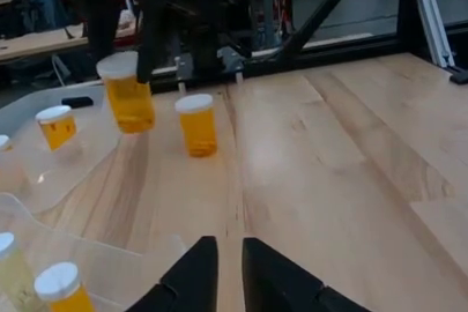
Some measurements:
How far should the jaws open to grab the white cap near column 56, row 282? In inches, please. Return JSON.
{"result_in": 1.0}
